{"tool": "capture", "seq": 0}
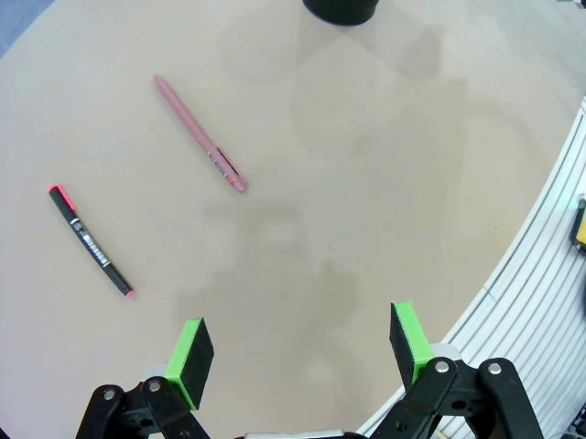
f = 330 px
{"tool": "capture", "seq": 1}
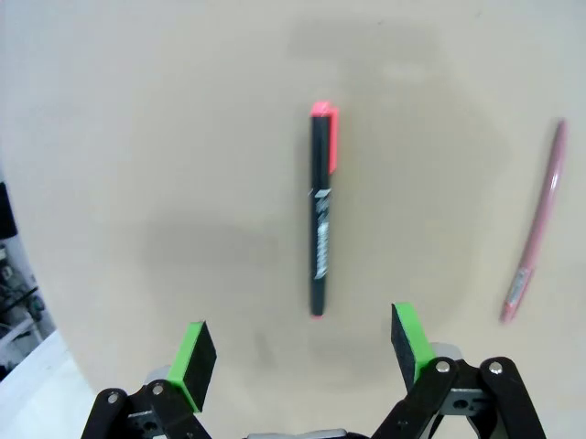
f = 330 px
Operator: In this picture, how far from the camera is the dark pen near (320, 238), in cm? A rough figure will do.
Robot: 19
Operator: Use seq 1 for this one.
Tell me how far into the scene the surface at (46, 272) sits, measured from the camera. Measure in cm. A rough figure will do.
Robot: 28
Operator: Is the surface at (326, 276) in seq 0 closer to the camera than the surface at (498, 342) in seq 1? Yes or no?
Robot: No
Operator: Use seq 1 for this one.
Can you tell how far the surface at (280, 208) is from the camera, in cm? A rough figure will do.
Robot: 20
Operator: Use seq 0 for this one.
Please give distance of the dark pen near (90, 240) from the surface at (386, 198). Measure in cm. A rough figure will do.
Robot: 28
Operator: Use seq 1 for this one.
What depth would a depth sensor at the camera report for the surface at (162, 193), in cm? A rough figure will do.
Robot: 22
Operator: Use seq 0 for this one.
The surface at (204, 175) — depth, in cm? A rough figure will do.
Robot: 28
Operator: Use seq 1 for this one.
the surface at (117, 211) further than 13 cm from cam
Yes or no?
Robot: Yes
